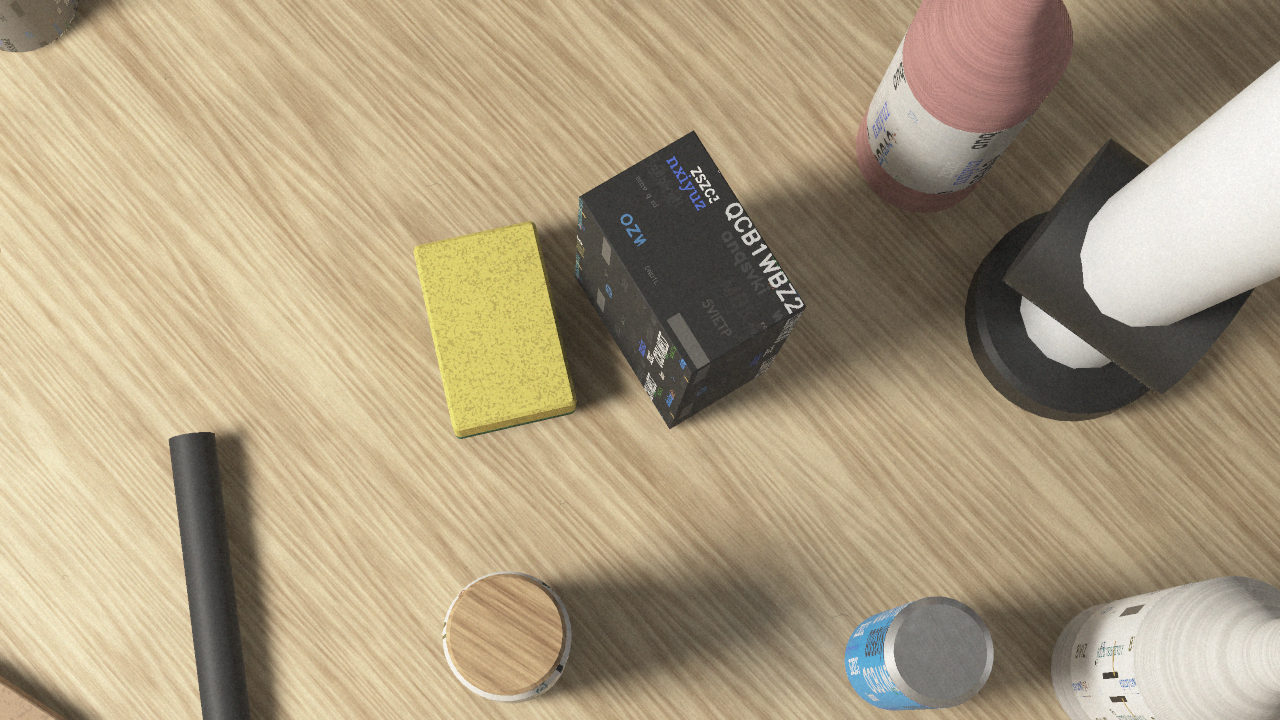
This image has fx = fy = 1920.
(1) How far does point (772, 369) lie from the point of view of this shot? Give it in centimeters.
Solution: 107.5
(2) Range to the sponge at (495, 329)? Give it in centimeters.
Solution: 103.9
(3) i need the depth for the box at (683, 279)
Give it in centimeters.
Solution: 90.9
(4) Point (749, 428): less than 220 cm from camera? Reply YES or NO.
Solution: YES
(5) Under 53 cm from the camera, the jar at (507, 637)? Reply YES or NO.
Solution: NO
(6) I want to know how far the can at (920, 655) is from the camera. Give it in centimeters.
Solution: 91.6
(7) Tell me the distance from the viewpoint to point (1149, 589). Give it in centimeters.
Solution: 106.2
(8) If you stretched a string from the can at (920, 655) straight to the sponge at (495, 329), how long would it be? Give it in centimeters.
Solution: 29.1
